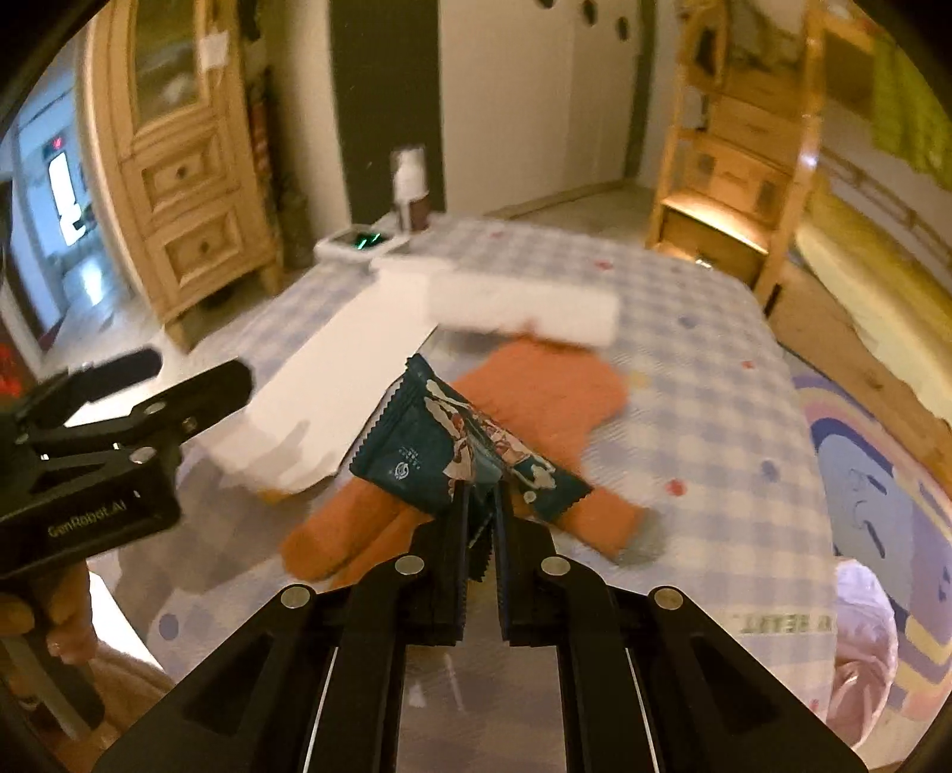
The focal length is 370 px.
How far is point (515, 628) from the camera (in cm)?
6.2
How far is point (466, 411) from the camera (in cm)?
13.2
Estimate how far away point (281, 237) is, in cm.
110.2
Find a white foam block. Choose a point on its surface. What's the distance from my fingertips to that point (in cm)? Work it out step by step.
Where the fingertips would meet: at (484, 506), depth ≈ 12.9 cm
White foam block: at (474, 301), depth ≈ 18.6 cm
Ahead = object depth - fingertip depth = 18.6 - 12.9 = 5.7 cm
Right of the fingertips ≈ -0.5 cm
Down from the fingertips ≈ -9.0 cm
Distance = sqrt(ahead^2 + right^2 + down^2) = sqrt(5.7^2 + (-0.5)^2 + (-9.0)^2) = 10.7 cm
